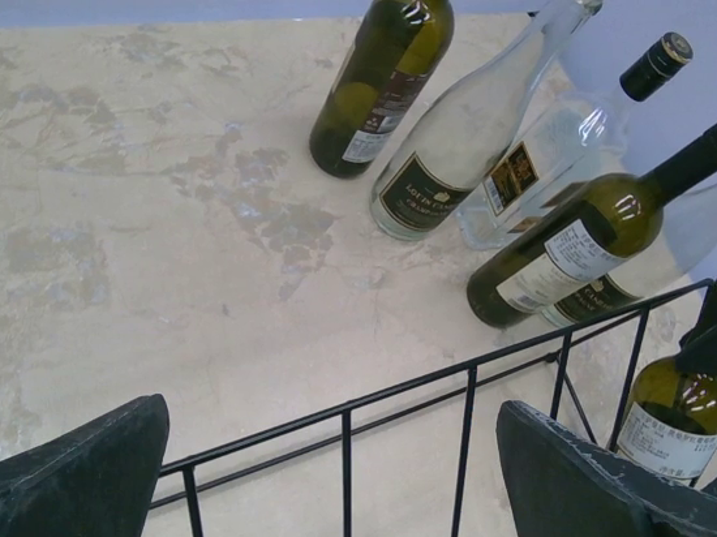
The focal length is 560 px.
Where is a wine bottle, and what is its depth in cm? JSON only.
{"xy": [602, 224], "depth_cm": 45.3}
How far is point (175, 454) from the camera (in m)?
0.446
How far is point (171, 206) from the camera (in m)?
0.524
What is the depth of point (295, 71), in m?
0.646
